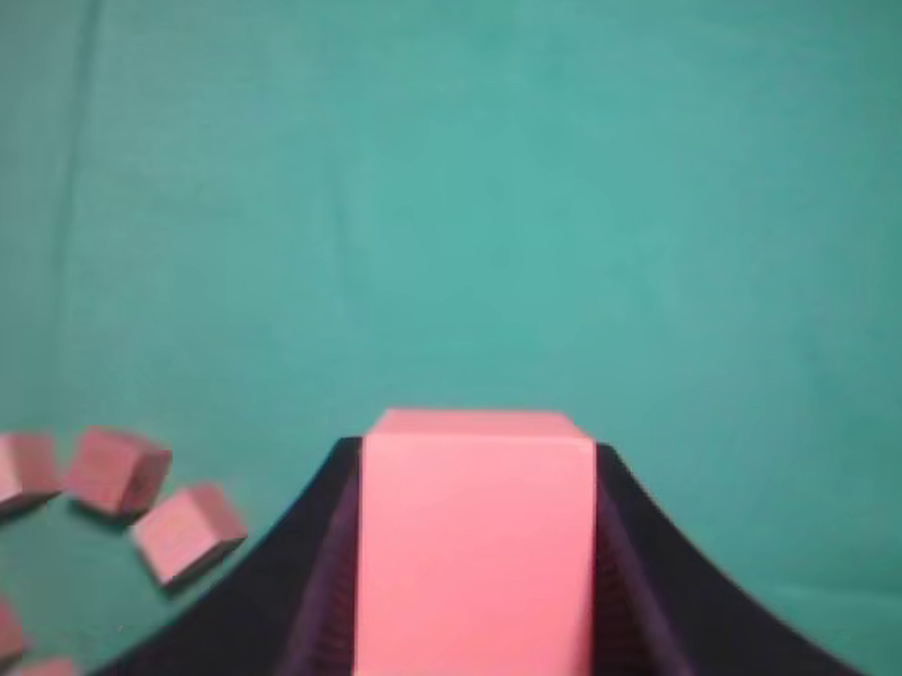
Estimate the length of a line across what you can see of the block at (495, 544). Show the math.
Real size ≈ 2.9 cm
Endpoints: (359, 541), (591, 547)
Size in the image = √((591 - 359)² + (547 - 541)²) = 232 px
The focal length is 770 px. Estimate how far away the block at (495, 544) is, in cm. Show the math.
Distance from the camera = focal length · real size / size in the image = 770 · 2.9 / 232 = 9.6 cm
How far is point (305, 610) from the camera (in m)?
0.075
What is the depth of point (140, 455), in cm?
34.6
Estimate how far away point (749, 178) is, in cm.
34.6
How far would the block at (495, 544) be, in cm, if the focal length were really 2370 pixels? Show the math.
Distance from the camera = focal length · real size / size in the image = 2370 · 2.9 / 232 = 29.6 cm
